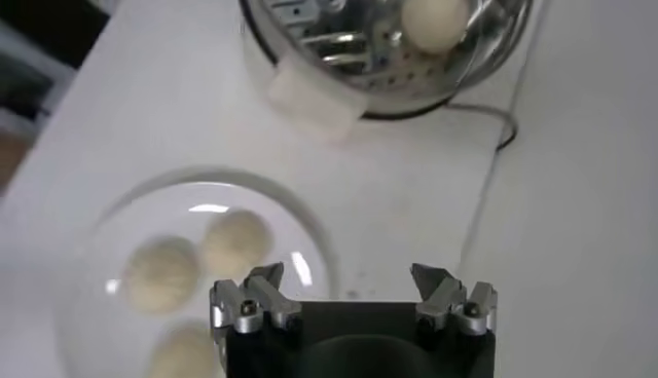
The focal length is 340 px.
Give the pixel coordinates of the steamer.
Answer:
(308, 46)

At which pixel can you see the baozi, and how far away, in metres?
(236, 241), 0.427 metres

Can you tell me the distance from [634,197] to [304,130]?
1.877ft

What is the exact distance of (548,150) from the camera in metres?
0.543

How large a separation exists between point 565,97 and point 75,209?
0.743 meters

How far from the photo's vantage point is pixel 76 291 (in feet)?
1.266

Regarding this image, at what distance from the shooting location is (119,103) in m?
0.420

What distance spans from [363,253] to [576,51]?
20.19 inches

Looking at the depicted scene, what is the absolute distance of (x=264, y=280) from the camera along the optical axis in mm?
177

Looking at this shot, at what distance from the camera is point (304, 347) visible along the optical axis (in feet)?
0.440

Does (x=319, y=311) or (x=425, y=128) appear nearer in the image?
(x=319, y=311)

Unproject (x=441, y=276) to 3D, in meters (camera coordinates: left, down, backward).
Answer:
(-0.062, 0.049, -0.191)

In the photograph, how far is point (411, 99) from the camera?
347mm

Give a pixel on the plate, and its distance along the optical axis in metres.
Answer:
[303,241], 0.438 metres

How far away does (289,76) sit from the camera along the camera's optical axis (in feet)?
1.235

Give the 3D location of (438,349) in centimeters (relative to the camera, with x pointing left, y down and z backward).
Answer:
(-4.3, 6.4, -13.5)

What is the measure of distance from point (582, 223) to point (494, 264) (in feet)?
0.573

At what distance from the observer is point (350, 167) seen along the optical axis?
0.475 m

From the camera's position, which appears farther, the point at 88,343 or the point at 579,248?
the point at 579,248

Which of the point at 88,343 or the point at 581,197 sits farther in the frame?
the point at 581,197
